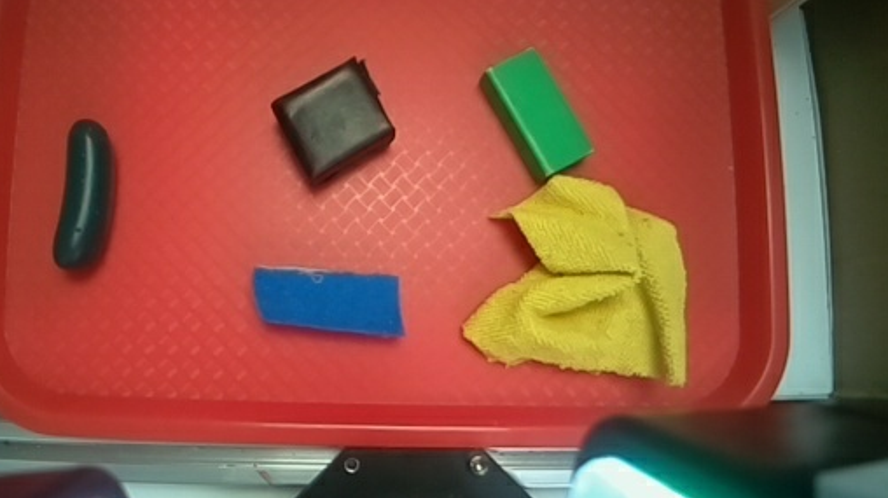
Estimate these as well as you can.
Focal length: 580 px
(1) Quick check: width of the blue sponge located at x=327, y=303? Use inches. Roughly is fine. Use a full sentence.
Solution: Side to side, the width of the blue sponge located at x=327, y=303 is about 1 inch.
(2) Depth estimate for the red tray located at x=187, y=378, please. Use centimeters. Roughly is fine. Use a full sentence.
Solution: Measured from the camera, the red tray located at x=187, y=378 is 29 centimeters away.
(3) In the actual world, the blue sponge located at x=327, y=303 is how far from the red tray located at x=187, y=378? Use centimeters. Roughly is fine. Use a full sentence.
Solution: Going straight from the blue sponge located at x=327, y=303 to the red tray located at x=187, y=378 covers 8 centimeters.
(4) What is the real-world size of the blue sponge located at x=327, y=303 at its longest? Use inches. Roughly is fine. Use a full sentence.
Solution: The real-world length of the blue sponge located at x=327, y=303 comes to approximately 3 inches.
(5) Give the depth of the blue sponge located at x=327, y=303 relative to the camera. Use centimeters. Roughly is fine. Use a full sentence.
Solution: The blue sponge located at x=327, y=303 appears at a camera distance of 28 centimeters.
